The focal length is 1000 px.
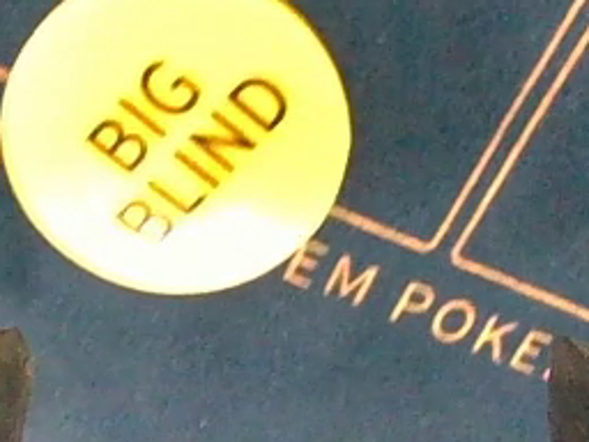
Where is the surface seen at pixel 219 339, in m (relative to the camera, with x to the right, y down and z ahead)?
(-0.013, 0.020, 0.169)

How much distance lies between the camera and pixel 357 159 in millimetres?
155

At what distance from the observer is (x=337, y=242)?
0.531 ft

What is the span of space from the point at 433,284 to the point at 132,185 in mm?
53

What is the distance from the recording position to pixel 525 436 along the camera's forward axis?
18.2cm

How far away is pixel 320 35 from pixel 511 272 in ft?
0.172

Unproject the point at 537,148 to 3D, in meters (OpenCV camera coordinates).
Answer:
(0.038, -0.011, 0.156)

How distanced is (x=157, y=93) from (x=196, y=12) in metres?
0.013

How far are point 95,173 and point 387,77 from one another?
46 millimetres

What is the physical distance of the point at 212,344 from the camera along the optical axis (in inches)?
6.69

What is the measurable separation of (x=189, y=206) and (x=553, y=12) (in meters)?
0.061

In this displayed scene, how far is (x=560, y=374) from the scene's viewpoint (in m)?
0.143

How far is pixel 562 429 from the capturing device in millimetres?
139

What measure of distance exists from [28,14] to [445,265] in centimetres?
7.6

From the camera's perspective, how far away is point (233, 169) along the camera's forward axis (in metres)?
0.148

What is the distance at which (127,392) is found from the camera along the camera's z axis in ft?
0.569

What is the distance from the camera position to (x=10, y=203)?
0.511ft

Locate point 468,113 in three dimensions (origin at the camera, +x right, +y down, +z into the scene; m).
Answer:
(0.027, -0.016, 0.153)
